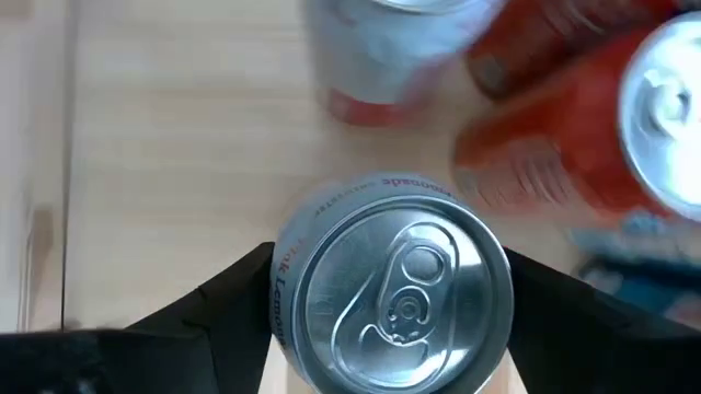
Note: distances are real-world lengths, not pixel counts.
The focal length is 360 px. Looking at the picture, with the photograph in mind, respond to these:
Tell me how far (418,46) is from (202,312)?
0.288ft

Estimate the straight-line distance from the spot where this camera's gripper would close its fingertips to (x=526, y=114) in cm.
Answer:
7.6

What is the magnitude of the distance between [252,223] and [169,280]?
0.191 ft

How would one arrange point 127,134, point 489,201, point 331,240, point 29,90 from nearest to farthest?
point 331,240 → point 489,201 → point 127,134 → point 29,90

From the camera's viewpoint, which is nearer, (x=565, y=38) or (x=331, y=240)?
(x=331, y=240)

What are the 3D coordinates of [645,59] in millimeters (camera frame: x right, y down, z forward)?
(77, -37, 94)

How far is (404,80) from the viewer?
123 millimetres

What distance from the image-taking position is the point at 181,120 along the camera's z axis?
0.205 m

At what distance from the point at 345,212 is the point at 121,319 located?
196 mm

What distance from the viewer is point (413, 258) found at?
8.1cm

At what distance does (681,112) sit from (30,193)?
34.6 cm

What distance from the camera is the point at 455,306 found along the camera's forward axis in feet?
0.275

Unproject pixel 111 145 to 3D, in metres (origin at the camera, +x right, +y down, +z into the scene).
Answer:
(-0.142, -0.030, 0.203)

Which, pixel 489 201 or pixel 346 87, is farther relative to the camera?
pixel 489 201

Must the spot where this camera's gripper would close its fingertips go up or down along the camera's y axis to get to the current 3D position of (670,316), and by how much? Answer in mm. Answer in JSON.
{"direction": "down", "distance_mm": 34}

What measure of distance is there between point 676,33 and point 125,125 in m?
0.246

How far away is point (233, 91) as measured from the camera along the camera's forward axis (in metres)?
0.208

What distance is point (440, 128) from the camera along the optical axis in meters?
0.216

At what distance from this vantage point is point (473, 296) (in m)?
0.084

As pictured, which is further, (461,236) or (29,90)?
(29,90)

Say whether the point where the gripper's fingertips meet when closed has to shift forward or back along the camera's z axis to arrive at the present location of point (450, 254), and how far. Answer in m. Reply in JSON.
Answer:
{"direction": "back", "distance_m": 0.026}

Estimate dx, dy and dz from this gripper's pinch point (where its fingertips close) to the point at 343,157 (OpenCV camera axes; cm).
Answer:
(-1.9, -4.2, 10.3)

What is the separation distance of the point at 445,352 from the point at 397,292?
0.065ft

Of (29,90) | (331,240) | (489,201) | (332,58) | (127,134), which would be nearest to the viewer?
(331,240)

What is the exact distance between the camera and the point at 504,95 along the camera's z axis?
0.202 meters

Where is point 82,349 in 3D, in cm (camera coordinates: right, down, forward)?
(-2.7, 1.5, 3.4)

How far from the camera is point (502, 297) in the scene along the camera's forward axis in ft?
0.277
